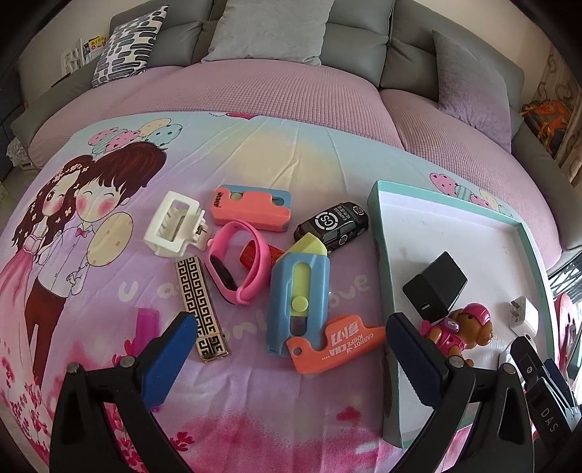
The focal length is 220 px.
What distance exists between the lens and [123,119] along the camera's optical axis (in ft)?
0.983

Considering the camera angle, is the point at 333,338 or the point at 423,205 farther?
the point at 423,205

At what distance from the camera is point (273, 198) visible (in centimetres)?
19.6

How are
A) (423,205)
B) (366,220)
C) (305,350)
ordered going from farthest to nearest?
(423,205)
(366,220)
(305,350)

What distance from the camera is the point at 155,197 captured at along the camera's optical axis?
0.660ft

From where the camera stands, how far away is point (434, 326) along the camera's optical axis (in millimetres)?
142

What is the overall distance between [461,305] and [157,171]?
14.27 inches

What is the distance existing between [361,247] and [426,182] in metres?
0.167

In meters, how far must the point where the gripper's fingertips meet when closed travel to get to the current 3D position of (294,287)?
0.017

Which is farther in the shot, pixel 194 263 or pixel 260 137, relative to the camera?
pixel 260 137

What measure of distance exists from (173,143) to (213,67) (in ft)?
1.497

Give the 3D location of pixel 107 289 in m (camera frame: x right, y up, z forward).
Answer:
(-0.166, -0.035, 0.150)

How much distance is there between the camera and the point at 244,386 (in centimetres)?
13.2

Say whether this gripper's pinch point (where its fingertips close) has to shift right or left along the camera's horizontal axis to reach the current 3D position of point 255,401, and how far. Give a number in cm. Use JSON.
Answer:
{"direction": "left", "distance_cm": 2.4}

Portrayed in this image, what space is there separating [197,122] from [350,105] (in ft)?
0.994

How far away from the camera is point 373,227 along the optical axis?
7.83 inches

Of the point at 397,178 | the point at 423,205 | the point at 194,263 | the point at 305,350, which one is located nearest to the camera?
the point at 305,350

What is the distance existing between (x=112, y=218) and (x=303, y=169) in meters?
0.222

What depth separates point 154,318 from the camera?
5.56 inches

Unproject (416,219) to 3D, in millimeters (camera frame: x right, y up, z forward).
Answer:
(139, 34, 217)

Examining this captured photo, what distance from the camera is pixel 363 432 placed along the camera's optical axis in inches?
4.57

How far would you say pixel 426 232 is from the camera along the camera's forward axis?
21.0 cm

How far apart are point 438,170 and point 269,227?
29.3 centimetres

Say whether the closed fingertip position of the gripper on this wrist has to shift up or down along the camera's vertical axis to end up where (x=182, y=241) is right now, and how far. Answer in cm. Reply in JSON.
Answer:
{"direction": "up", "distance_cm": 4.2}

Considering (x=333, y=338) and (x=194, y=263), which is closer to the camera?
(x=333, y=338)

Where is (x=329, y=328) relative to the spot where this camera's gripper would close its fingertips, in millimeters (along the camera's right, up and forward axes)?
(25, -15, 5)

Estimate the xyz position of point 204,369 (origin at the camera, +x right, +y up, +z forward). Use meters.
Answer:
(-0.061, -0.085, 0.135)
